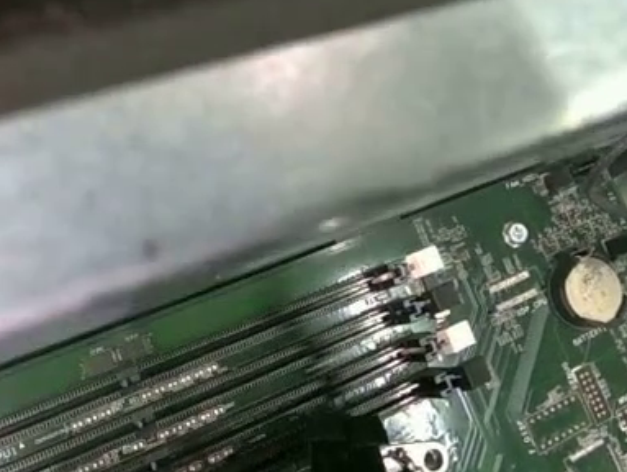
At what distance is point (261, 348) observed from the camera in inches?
6.74

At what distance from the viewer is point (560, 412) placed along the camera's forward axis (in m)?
0.193

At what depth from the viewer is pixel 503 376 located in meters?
0.190

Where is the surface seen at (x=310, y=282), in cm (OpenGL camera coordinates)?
(-0.1, -1.3, -17.8)

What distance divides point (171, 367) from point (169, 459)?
0.022 m

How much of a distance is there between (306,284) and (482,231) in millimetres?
58

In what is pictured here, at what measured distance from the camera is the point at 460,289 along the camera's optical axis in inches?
7.55

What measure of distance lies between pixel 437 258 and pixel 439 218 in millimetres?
26

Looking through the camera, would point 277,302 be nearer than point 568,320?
Yes

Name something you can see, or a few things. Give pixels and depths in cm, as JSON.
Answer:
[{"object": "coin battery", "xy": [585, 285], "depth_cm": 19.6}]

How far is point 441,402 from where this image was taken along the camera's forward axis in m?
0.183

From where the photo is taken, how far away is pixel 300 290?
0.177m

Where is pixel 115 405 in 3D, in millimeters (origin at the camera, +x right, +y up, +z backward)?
(-48, -41, -160)

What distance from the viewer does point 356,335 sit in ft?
0.582

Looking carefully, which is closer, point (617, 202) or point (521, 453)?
point (521, 453)

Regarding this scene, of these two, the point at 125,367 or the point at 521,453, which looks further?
the point at 521,453

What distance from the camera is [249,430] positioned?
167 millimetres

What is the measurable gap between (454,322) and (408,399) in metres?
0.026
